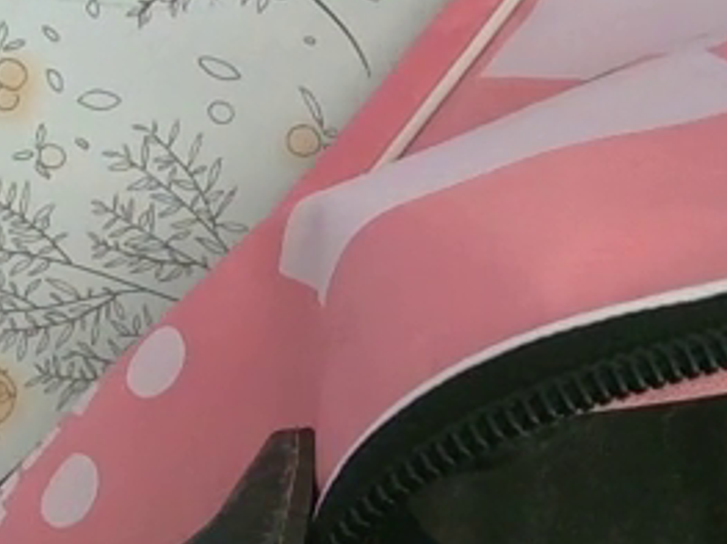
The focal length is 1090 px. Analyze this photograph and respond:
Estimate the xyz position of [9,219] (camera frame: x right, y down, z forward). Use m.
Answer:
(-0.091, -0.013, 0.278)

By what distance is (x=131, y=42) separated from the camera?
0.922 feet

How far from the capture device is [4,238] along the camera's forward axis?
0.278m

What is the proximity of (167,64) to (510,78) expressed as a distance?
8.7 centimetres

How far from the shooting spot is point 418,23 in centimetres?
27.9

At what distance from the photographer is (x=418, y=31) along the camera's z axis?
0.915 ft

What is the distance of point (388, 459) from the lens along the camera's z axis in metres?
0.107

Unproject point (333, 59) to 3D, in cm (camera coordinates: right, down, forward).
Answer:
(-0.8, -5.4, 27.9)

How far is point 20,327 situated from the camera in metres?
0.276

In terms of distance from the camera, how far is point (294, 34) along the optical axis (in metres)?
0.280

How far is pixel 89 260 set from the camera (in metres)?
0.277

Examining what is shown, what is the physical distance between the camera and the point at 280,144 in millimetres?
277

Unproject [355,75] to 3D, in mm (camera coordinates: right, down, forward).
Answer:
(-2, -49, 278)
